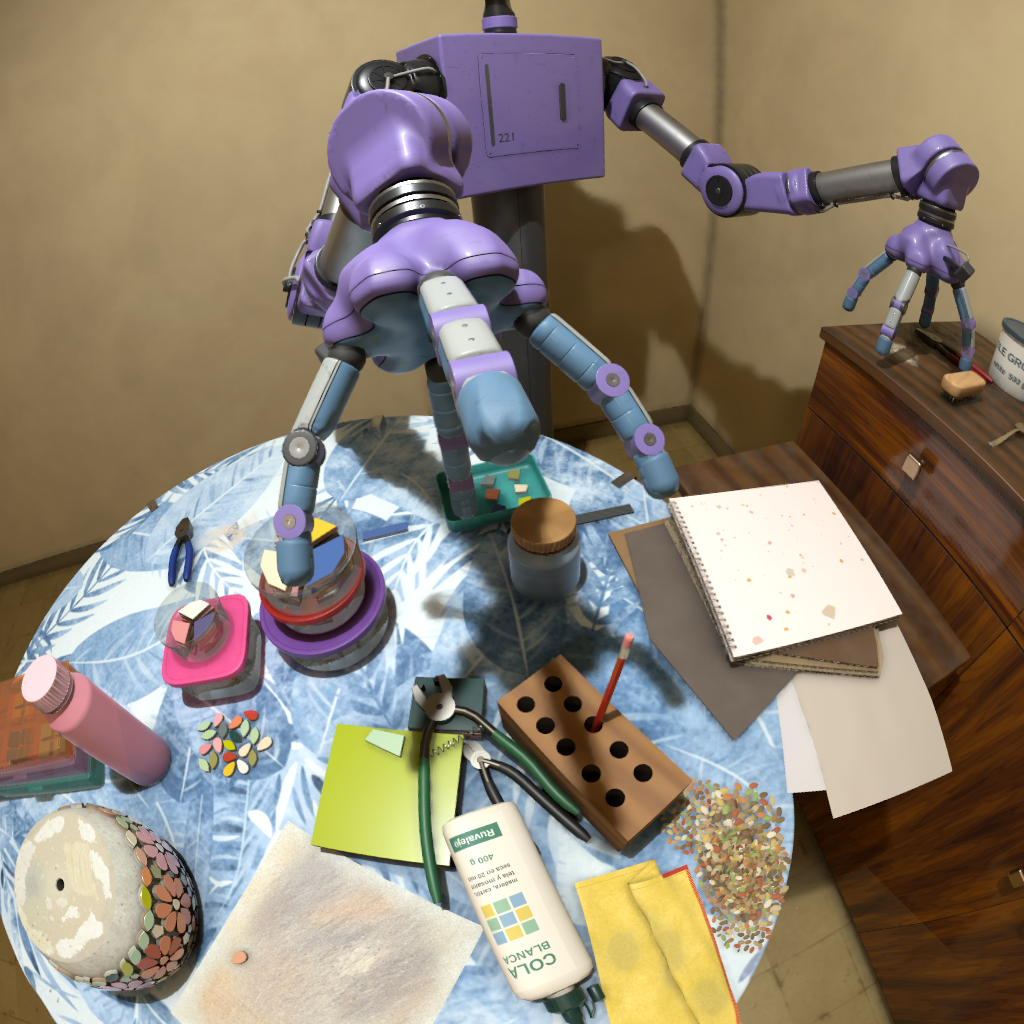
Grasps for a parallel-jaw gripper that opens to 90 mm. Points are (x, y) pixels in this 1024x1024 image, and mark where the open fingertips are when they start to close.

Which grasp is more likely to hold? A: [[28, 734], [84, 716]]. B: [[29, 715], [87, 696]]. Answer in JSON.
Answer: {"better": "B", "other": "slips"}

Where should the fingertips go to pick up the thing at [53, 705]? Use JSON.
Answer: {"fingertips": [[43, 726], [78, 666]]}

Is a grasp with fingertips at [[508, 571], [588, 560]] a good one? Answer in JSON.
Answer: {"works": false, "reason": "slips"}

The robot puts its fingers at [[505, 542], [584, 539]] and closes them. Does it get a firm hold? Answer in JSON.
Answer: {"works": true}

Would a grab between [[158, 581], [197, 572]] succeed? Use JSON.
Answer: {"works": false, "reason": "off_balance"}

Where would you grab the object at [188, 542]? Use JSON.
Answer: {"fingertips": [[167, 558], [202, 546]]}

